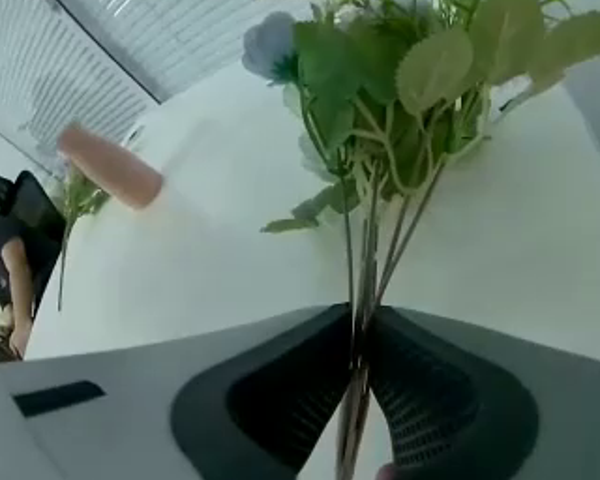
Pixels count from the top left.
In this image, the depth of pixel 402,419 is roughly 0.089 m.
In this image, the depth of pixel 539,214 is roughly 0.126 m.
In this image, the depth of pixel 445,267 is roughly 0.152 m.
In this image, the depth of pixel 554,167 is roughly 0.126 m.
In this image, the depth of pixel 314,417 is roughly 0.096 m.
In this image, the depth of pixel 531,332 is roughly 0.114 m.
